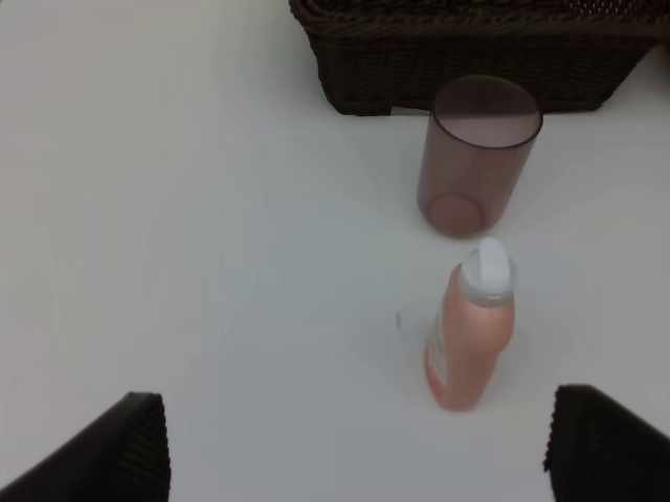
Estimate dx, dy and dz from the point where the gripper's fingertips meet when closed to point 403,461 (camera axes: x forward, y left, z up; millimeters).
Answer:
(250, -33, -91)

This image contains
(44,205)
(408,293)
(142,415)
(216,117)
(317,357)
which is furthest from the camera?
(216,117)

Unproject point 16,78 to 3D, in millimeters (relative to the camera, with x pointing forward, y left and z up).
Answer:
(540, 274, 149)

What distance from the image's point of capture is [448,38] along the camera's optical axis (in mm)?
452

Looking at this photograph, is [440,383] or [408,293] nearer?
[440,383]

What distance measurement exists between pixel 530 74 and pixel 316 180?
0.601 feet

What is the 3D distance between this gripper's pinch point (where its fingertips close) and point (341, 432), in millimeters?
269

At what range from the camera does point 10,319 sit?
415 mm

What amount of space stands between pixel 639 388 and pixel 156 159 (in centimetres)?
38.0

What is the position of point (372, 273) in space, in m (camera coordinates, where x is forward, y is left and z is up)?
(0.447, -0.022, -0.013)

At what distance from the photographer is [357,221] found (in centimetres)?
47.2

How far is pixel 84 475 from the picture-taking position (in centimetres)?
9.0

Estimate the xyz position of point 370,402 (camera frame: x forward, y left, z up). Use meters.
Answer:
(0.393, -0.018, -0.091)

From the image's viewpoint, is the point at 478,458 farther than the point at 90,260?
No

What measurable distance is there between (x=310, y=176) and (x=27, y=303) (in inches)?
8.57

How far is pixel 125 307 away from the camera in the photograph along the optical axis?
0.423 metres

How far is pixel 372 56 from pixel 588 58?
162 millimetres

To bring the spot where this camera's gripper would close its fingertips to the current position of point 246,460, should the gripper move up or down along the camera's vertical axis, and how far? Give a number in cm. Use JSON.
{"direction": "down", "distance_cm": 8.9}

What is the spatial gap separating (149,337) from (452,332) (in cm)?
20.2

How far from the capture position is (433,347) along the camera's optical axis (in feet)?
1.197

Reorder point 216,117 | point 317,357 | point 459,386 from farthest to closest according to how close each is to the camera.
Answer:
point 216,117 > point 317,357 > point 459,386

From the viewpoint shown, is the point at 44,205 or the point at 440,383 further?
the point at 44,205

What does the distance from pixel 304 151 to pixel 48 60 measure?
244 mm

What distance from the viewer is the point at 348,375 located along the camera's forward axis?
15.83 inches

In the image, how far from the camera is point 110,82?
543 mm

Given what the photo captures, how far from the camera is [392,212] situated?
1.567ft

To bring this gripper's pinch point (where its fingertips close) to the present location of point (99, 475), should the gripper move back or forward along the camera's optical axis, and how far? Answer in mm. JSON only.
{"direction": "back", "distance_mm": 30}
